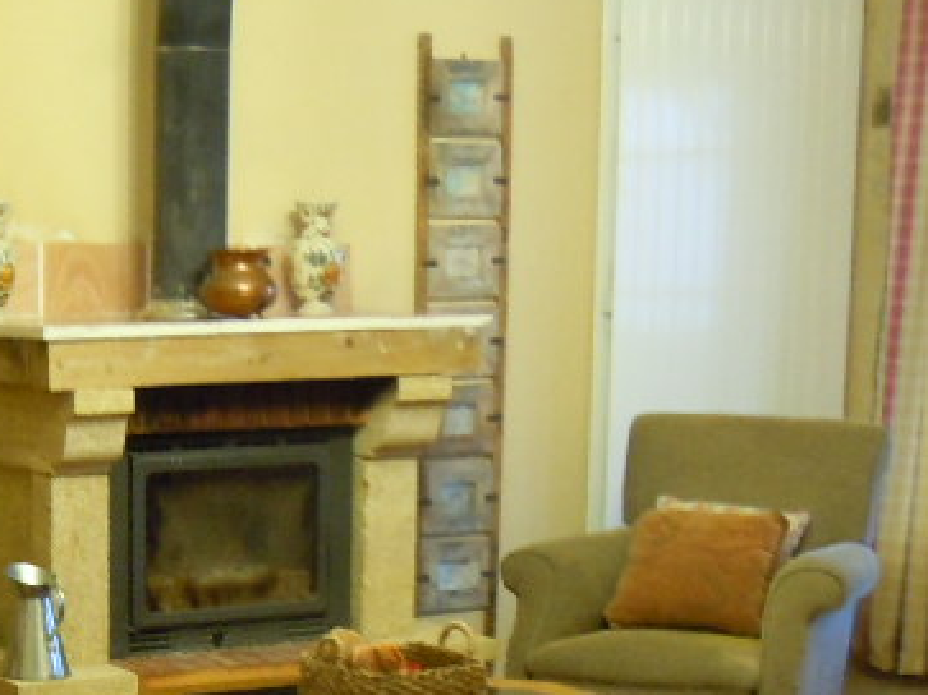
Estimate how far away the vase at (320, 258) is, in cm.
583.2
